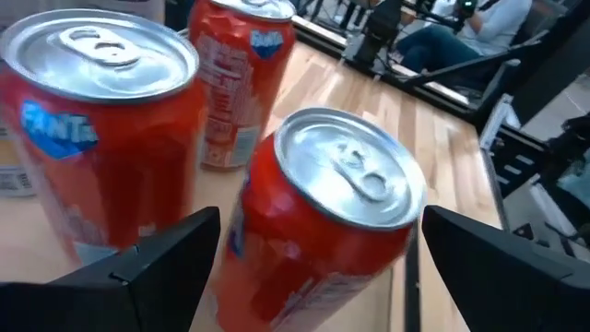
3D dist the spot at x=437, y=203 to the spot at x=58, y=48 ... 57 cm.
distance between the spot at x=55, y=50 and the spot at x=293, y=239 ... 9 cm.
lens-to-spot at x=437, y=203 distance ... 54 cm.
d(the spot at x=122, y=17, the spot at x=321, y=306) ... 13 cm.
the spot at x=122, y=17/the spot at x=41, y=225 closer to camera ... The spot at x=122, y=17.
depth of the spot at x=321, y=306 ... 11 cm.
